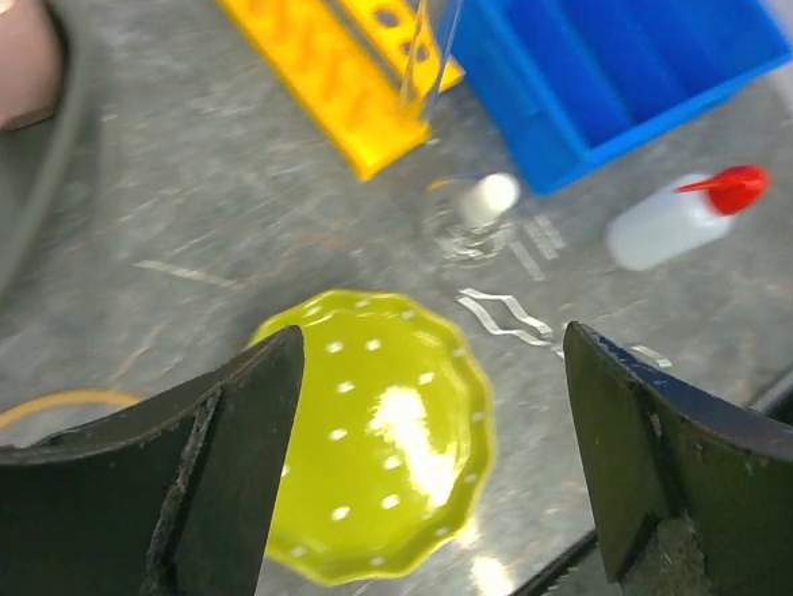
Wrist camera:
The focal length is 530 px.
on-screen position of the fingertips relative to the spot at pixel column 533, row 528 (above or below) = above
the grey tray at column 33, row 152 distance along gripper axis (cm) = 21.5
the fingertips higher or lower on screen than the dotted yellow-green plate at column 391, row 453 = higher
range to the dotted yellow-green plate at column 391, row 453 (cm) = 37.9
